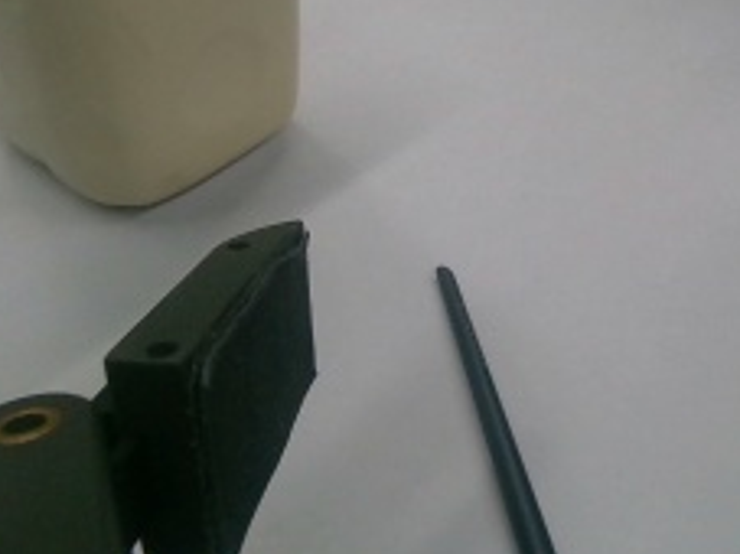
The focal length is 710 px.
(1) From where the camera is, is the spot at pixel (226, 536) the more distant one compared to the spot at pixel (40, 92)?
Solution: no
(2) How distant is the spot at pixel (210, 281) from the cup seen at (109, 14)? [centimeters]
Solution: 11.1 cm
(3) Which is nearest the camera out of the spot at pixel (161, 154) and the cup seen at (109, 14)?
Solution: the cup seen at (109, 14)
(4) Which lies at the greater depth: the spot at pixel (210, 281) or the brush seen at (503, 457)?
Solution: the brush seen at (503, 457)
